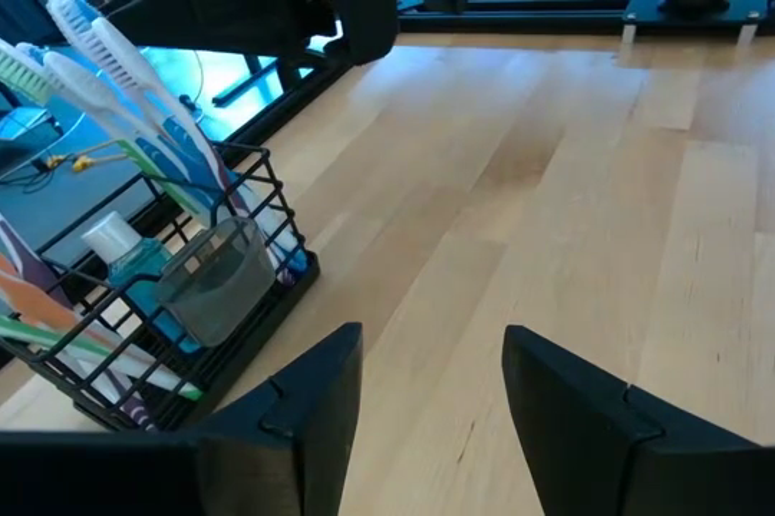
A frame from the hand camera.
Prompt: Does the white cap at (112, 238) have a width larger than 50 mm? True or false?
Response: False

